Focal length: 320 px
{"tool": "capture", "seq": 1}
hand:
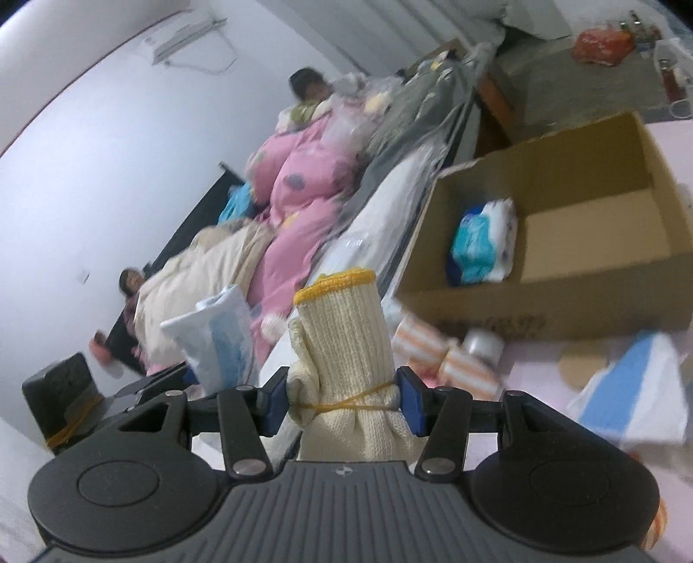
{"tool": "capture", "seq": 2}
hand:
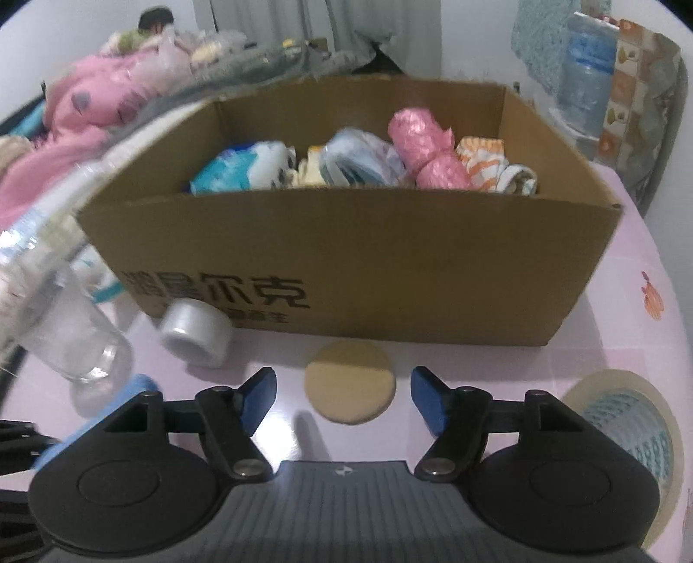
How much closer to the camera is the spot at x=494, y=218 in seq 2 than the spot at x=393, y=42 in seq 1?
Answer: 86.9 in.
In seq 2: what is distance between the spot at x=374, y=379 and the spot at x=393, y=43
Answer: Roughly 119.9 in.
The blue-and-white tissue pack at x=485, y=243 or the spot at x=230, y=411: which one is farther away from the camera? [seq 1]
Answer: The blue-and-white tissue pack at x=485, y=243.
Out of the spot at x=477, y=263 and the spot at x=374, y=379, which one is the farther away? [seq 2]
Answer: The spot at x=374, y=379.
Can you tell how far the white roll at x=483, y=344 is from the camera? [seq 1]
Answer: Roughly 12.2 in.
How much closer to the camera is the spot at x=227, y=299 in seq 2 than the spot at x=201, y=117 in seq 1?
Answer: 82.7 in.
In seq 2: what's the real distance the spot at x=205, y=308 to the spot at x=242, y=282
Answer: Roughly 1.2 in.
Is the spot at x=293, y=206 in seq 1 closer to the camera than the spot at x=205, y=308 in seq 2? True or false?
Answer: False.
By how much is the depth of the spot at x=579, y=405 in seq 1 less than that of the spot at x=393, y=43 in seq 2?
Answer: 76.3 in.
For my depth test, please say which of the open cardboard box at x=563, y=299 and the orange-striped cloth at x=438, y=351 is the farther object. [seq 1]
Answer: The orange-striped cloth.
